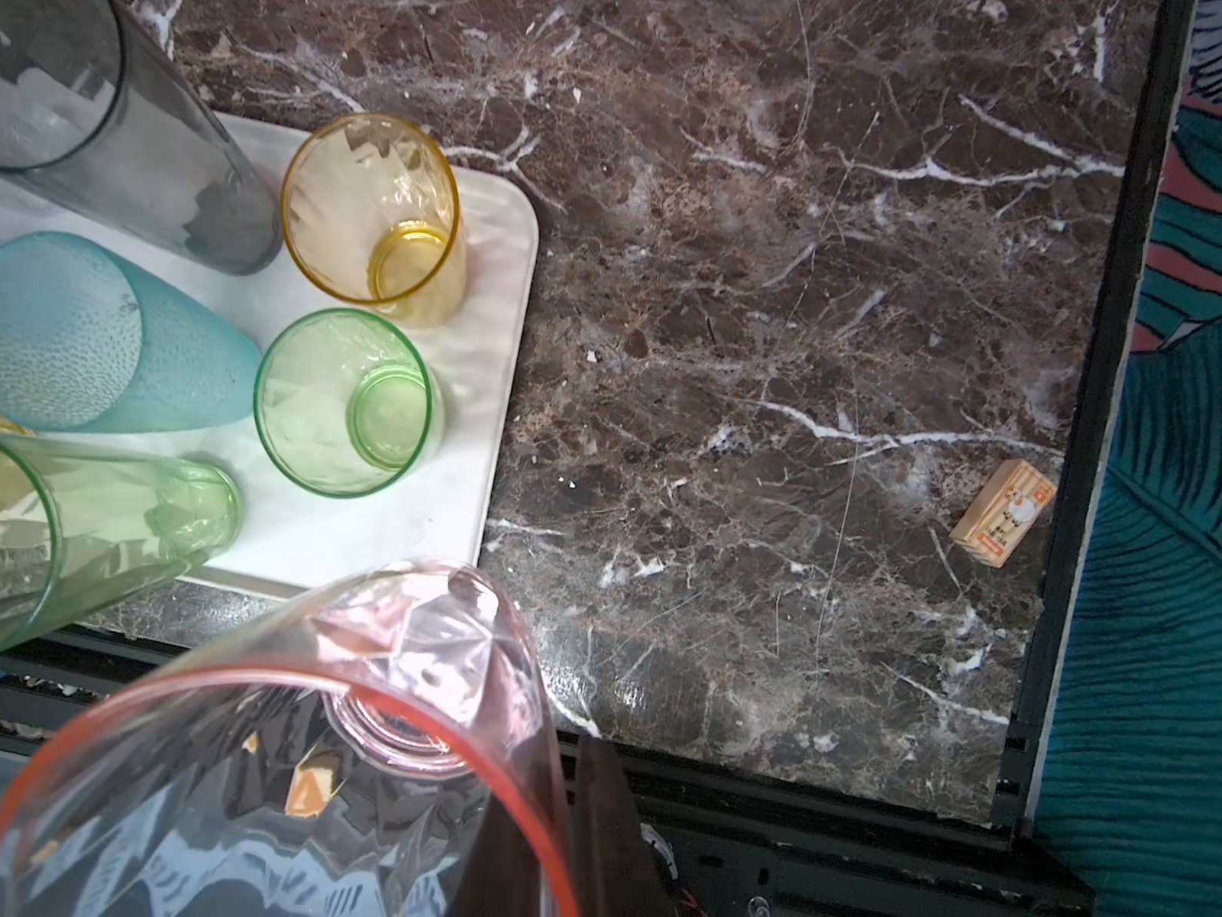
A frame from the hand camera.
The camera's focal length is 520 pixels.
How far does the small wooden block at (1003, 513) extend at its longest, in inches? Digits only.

2.6

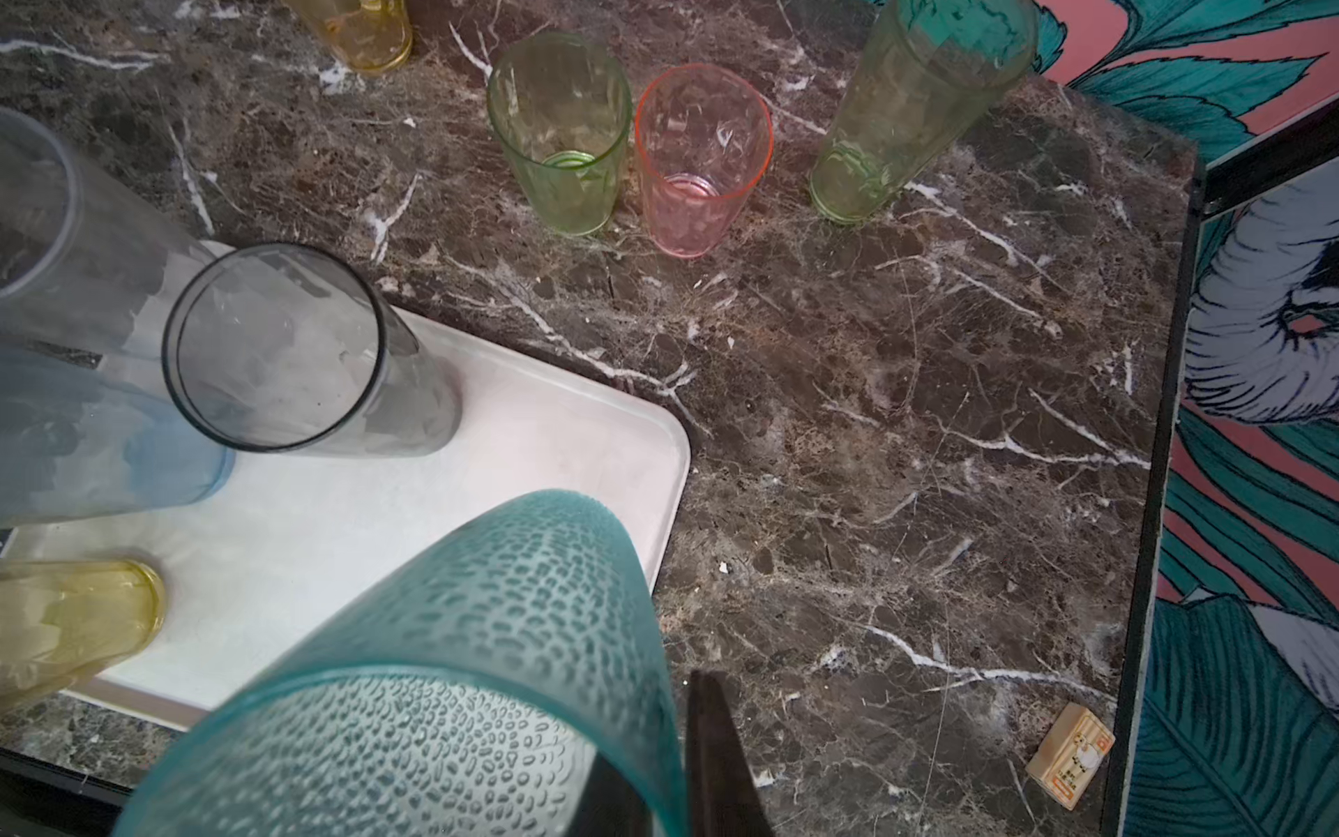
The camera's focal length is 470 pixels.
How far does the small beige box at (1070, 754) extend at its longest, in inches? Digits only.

2.5

